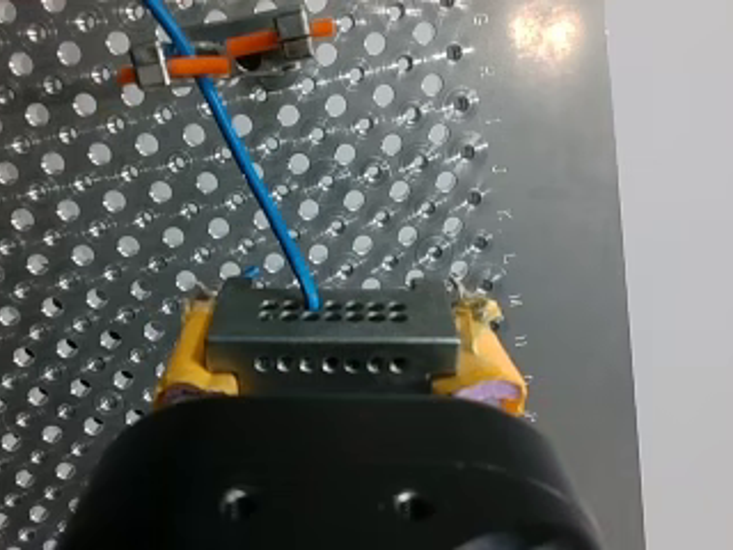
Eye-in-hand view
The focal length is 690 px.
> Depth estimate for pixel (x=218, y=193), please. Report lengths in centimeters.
The camera is 30.4 cm from pixel (x=218, y=193).
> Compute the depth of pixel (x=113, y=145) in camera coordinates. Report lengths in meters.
I'd say 0.290 m.
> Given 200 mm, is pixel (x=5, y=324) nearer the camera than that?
nope
